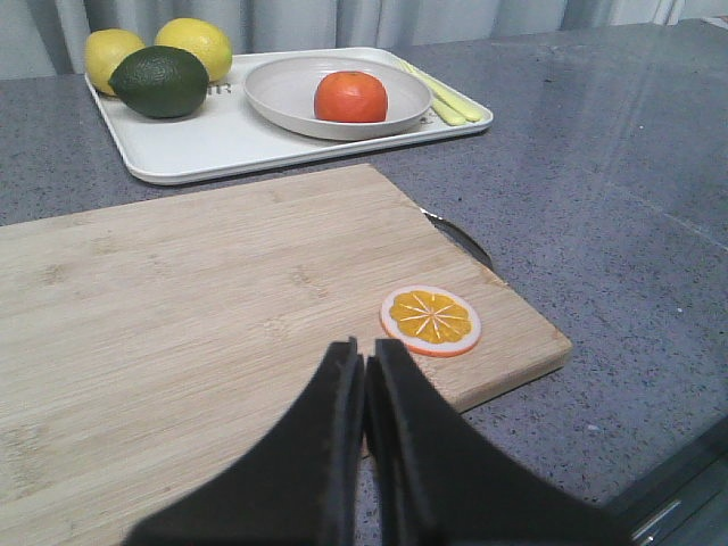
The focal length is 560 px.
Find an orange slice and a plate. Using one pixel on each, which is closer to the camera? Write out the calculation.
Orange slice: pixel (433, 321), depth: about 31.7 cm
Plate: pixel (279, 88), depth: about 63.5 cm
Compare the depths: 31.7 < 63.5
Closer: orange slice
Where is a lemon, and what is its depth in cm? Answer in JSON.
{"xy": [198, 36], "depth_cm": 58.2}
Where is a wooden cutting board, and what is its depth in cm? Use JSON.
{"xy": [167, 323], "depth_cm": 30.3}
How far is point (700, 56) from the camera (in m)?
0.948
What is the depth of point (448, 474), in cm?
7.0
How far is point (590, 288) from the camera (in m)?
0.391
